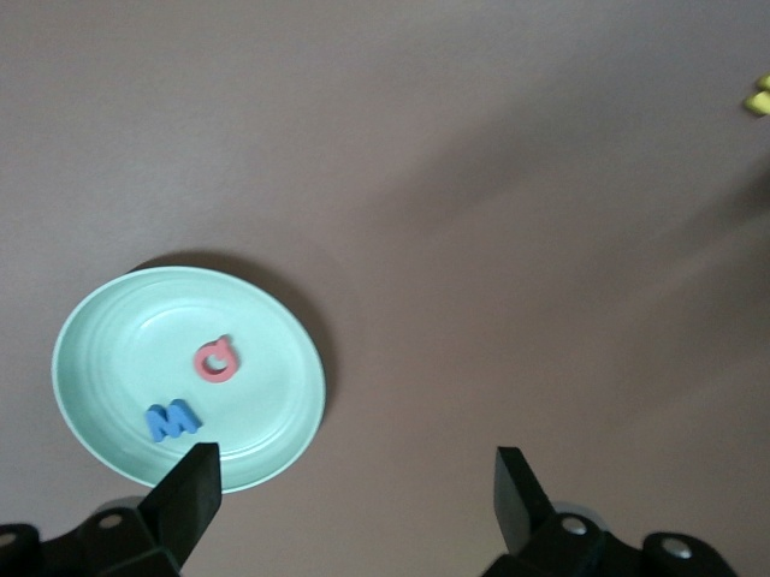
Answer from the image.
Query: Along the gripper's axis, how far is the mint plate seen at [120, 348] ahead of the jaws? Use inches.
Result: 7.6 in.
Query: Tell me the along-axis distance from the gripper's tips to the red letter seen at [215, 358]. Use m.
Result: 0.198 m.
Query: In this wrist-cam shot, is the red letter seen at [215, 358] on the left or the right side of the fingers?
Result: Left.
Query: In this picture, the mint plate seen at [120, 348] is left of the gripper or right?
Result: Left.
